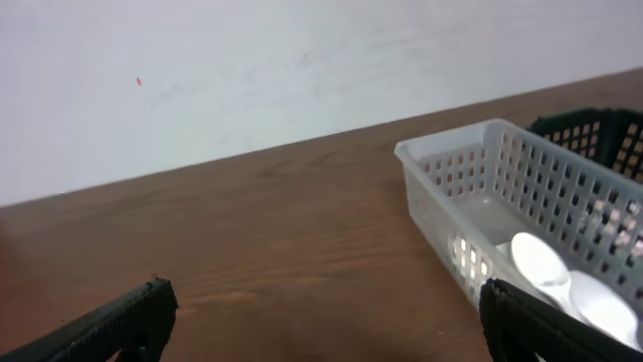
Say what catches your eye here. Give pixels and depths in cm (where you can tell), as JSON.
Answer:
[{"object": "spoon", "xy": [540, 263], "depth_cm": 28.1}, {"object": "clear basket", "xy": [472, 172]}]

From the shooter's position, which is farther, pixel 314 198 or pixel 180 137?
pixel 180 137

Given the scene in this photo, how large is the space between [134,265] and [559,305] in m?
0.433

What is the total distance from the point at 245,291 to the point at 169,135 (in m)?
0.379

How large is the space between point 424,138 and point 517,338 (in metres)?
0.289

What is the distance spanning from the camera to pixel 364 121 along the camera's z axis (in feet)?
2.031

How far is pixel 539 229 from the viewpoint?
0.322 m

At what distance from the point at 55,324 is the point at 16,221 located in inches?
12.86

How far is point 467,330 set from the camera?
10.04 inches

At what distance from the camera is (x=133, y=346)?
0.265 ft

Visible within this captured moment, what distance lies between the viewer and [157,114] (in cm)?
56.4

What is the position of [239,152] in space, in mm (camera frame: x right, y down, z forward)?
(-161, -55, 615)

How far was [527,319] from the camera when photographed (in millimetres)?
74

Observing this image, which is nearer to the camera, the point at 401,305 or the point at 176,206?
the point at 401,305

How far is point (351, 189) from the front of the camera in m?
0.454

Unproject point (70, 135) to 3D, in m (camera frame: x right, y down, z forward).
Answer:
(-0.439, -0.080, 0.558)

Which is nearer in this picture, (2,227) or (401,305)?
(401,305)

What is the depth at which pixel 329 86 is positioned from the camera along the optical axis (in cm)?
57.8
